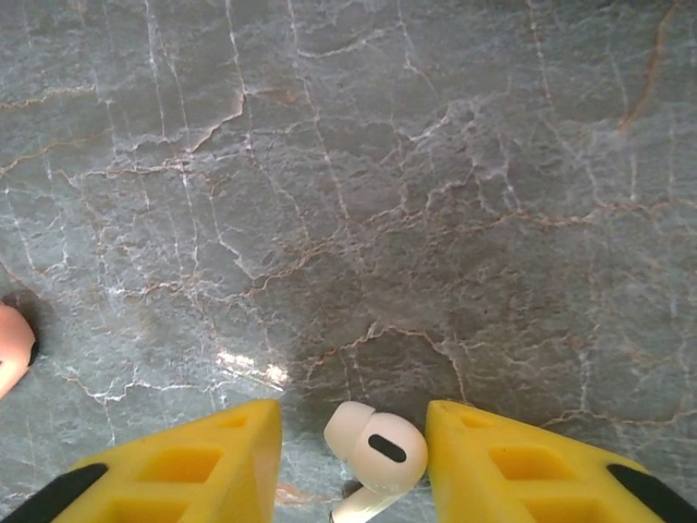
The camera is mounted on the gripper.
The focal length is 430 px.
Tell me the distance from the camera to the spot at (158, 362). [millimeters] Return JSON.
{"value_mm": 111}
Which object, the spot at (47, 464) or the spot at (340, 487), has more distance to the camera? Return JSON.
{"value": "spot at (47, 464)"}
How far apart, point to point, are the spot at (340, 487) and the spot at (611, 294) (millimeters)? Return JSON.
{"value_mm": 74}
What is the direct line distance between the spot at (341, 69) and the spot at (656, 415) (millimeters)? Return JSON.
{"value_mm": 92}
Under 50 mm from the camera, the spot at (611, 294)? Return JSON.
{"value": false}
